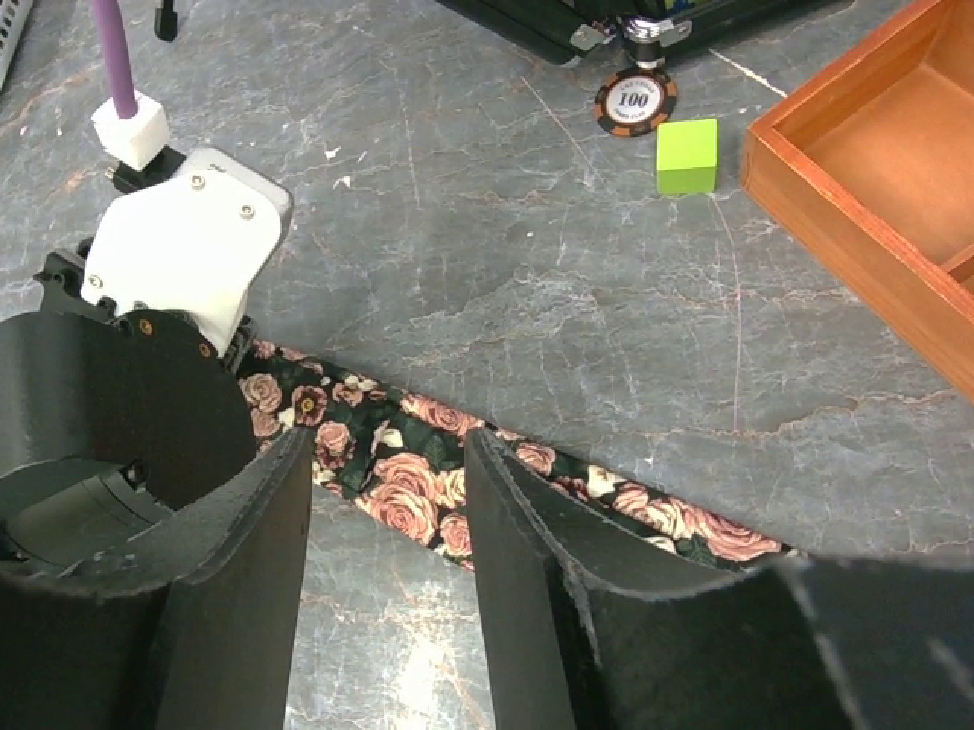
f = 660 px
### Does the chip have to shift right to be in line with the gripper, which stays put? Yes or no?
No

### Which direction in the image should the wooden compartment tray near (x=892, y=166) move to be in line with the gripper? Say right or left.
Left

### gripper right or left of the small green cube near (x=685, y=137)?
Left

